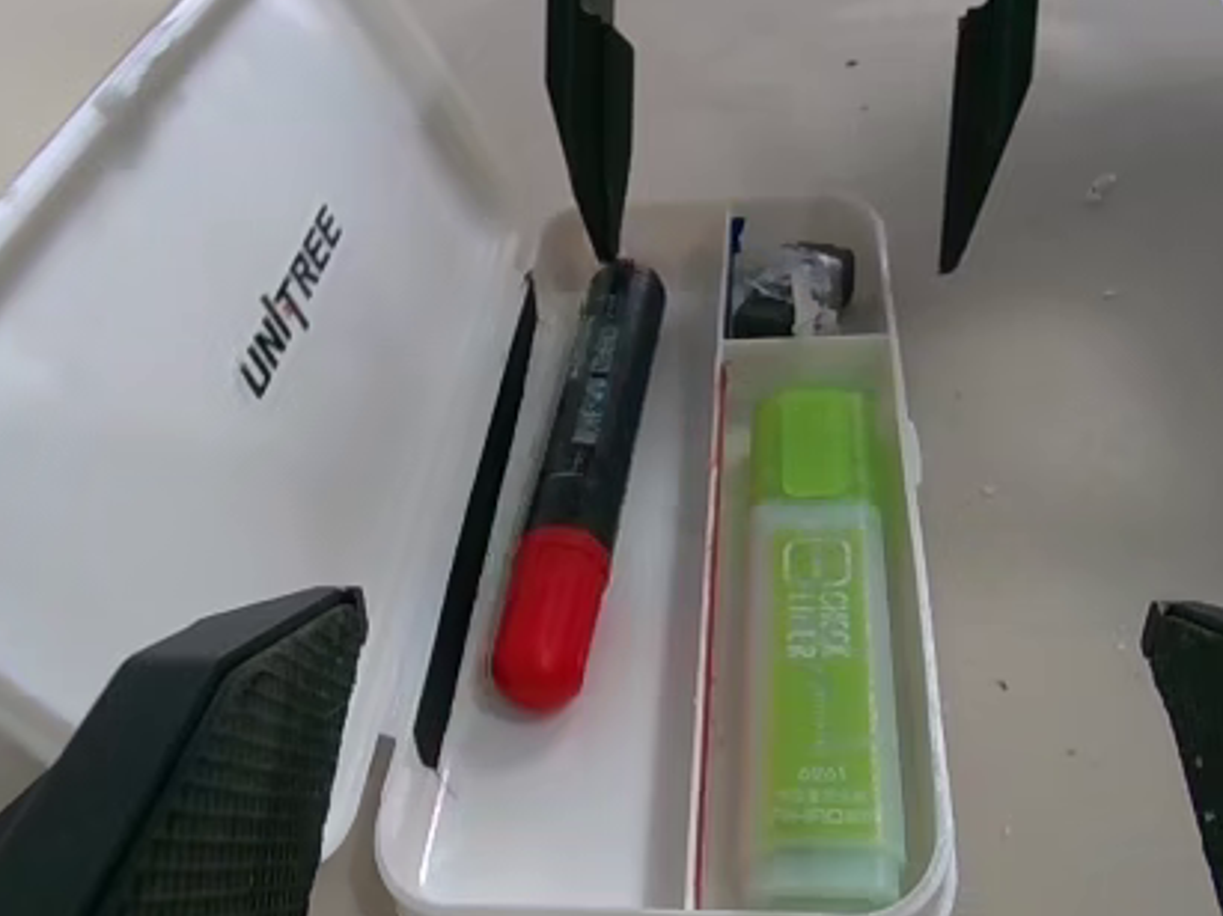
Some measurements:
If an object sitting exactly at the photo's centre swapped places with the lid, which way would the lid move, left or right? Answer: right
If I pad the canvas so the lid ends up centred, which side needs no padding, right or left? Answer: right
